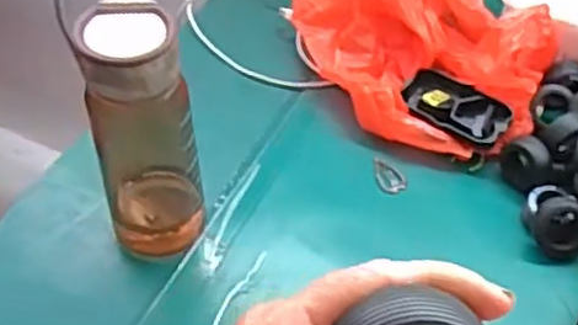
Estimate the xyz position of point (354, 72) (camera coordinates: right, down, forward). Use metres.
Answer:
(0.067, -0.090, 0.807)

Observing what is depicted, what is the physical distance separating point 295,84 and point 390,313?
627mm

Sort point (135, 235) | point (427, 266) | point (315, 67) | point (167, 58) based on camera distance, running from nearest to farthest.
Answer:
point (427, 266) → point (167, 58) → point (135, 235) → point (315, 67)

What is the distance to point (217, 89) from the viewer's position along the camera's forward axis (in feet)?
2.713

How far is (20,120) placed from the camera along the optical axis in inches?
76.27

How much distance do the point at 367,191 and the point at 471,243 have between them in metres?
0.108

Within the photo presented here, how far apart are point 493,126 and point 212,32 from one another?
0.324 m

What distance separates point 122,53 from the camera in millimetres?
553

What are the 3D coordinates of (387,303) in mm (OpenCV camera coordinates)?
(28, 39, 218)

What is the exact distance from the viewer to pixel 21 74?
1.915 meters

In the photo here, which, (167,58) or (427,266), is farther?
(167,58)

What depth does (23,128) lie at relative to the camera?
1.946 metres

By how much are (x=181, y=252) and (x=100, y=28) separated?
0.218 meters

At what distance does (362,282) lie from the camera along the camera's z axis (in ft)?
0.731

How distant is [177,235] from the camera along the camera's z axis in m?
0.692

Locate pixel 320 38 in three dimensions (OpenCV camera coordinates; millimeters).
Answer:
(34, -126, 830)

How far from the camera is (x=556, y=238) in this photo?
0.681 m

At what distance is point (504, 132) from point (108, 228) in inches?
14.72

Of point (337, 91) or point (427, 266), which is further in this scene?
point (337, 91)

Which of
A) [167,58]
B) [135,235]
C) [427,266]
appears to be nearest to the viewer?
[427,266]

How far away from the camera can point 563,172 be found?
2.358 ft

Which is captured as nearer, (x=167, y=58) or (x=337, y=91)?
(x=167, y=58)

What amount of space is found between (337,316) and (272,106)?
595 millimetres
